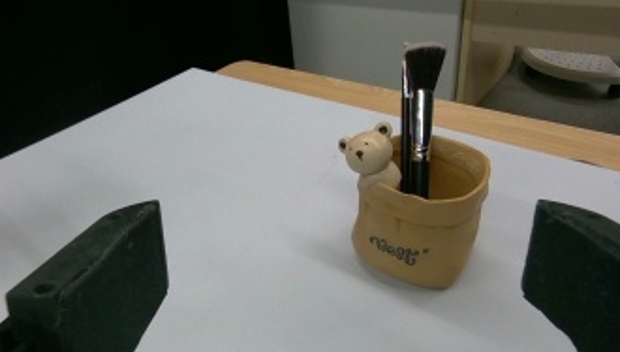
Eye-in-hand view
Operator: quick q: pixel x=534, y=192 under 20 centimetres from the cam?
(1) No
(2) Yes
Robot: 1
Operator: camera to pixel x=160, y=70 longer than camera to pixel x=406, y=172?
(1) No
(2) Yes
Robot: 2
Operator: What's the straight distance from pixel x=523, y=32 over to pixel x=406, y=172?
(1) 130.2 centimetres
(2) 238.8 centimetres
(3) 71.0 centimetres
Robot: 1
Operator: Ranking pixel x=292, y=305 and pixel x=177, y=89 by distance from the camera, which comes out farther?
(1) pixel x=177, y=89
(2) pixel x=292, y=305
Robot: 1
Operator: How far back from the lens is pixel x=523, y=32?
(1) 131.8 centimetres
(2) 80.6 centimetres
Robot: 1
